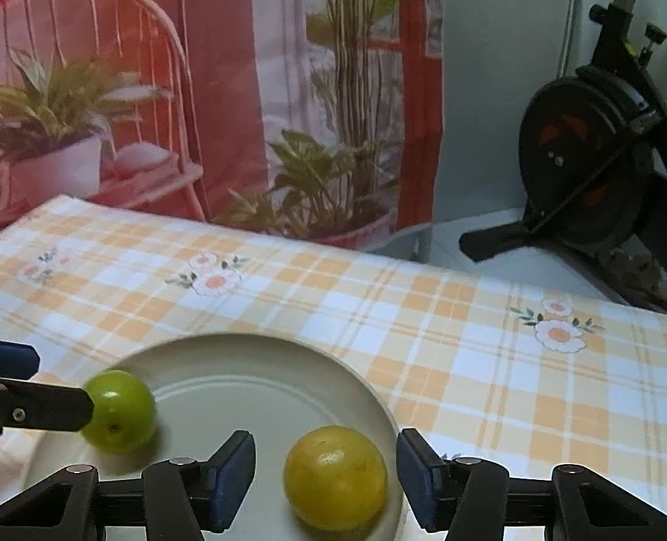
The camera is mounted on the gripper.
**Work out how far the beige plate at column 284, row 355 is from the green fruit at column 120, row 410. No need to be exact. Say it as you would aloud.**
Ten centimetres

**For my depth test, please say which of the yellow fruit at column 335, row 478 and the green fruit at column 120, row 410 is the farther object.**
The green fruit

**Which sits further from the lens, the point at column 543, row 458 or the point at column 413, row 270?**
The point at column 413, row 270

**distance camera the beige plate at column 284, row 355
No need to be exact. Say it as you would aloud.**
Twenty-seven centimetres

